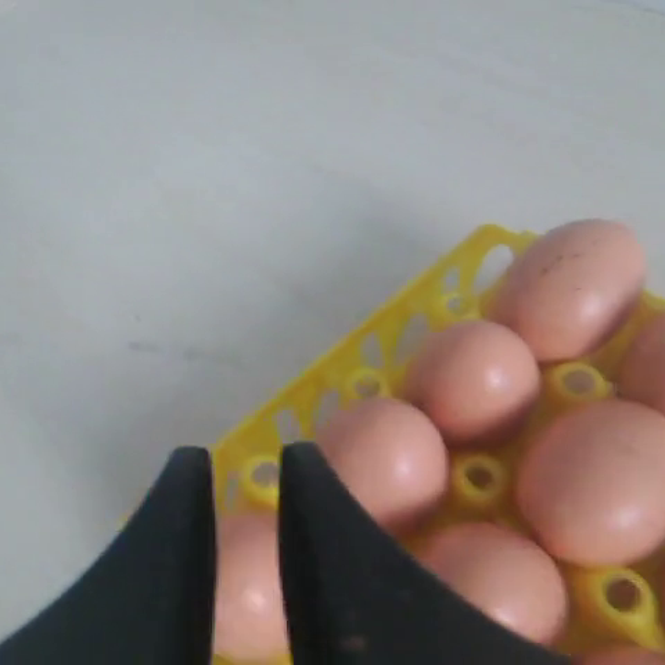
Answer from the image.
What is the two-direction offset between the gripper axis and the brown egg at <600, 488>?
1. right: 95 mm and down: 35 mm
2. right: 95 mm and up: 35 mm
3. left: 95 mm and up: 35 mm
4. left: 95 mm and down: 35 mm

1

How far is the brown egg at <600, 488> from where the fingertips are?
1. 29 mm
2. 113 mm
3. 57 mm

2

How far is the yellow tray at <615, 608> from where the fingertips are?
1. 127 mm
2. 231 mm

1

